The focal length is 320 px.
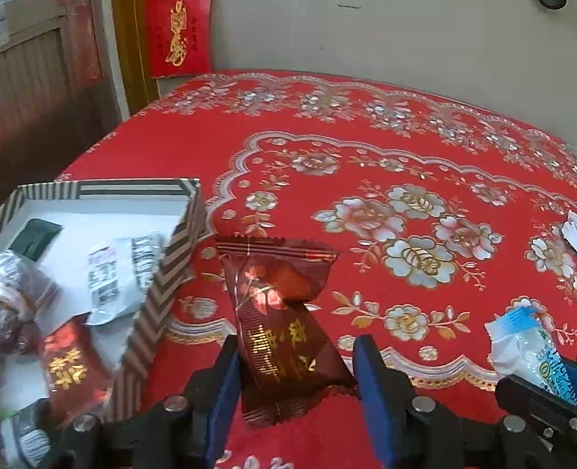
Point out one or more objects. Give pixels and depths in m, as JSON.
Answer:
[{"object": "striped box", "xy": [159, 309], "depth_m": 0.167}, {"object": "dark red snack", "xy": [285, 319], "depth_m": 0.100}, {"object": "worktop", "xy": [405, 155], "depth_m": 0.344}]

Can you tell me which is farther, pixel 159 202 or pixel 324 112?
pixel 324 112

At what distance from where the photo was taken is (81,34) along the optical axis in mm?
449

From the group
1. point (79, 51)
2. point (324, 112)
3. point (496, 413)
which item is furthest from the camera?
point (79, 51)

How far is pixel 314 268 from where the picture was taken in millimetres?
114

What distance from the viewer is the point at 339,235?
242 mm

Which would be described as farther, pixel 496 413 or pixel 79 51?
pixel 79 51

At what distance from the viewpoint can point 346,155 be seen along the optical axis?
0.335 m

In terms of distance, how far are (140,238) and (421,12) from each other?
24.44 inches

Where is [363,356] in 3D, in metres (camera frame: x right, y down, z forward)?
(0.026, 0.042, 0.101)

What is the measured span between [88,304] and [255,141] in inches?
9.89

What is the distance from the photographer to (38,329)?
16.0cm

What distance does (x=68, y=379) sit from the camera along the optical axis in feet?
0.401

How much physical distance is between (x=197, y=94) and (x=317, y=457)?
0.537m

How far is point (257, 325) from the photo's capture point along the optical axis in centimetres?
10.1

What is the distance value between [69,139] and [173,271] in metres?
0.563

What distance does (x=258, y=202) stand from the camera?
268 mm

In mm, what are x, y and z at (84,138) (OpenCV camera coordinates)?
(-448, -221, 567)
